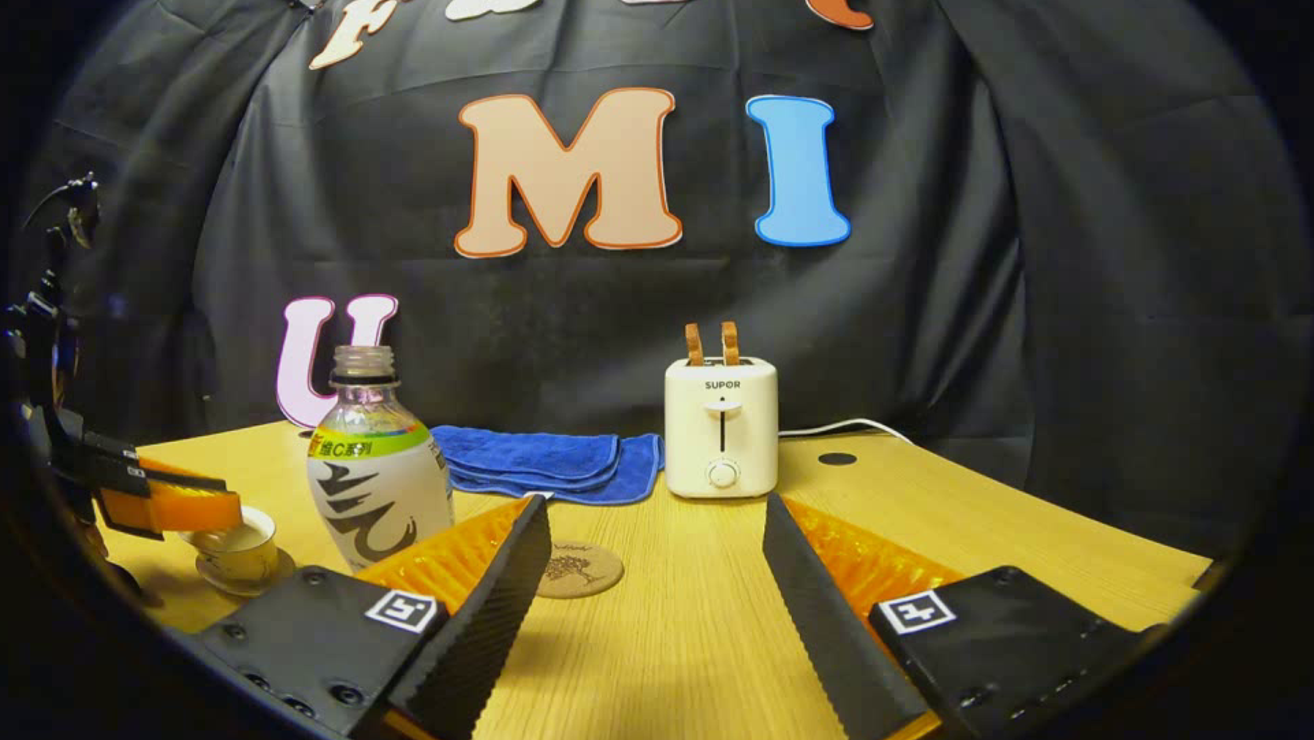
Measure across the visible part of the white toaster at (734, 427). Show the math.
Physical size: about 12.6 cm
Opposite edges: (665, 427), (777, 427)
Apparent size = 777 - 665 = 112 px
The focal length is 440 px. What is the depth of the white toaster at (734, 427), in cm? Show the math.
Distance from the camera = focal length * physical size / apparent size = 440 * 12.6 / 112 = 49.5 cm
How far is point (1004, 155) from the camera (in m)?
0.670
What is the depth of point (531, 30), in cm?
67.3
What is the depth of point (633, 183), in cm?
68.7
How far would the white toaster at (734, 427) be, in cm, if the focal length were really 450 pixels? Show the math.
Distance from the camera = focal length * physical size / apparent size = 450 * 12.6 / 112 = 50.6 cm
